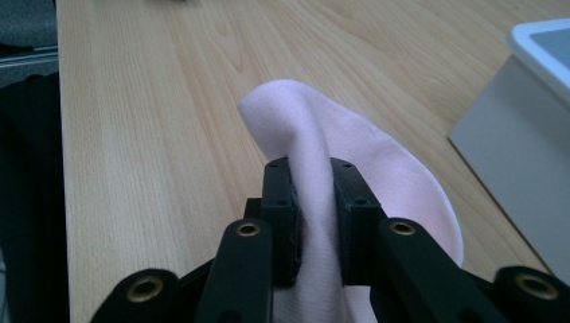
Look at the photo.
Point to a pink cloth, then give the depth in centimetres.
Answer:
350,146, 11.9 centimeters
Which object, the spot at 237,19 or the spot at 340,89, has more distance to the camera? Tell me briefly.
Answer:
Probably the spot at 237,19.
How far are the spot at 166,202 and the spot at 535,80 from each other? Tell me briefly.
Answer:
About 20.6 centimeters.
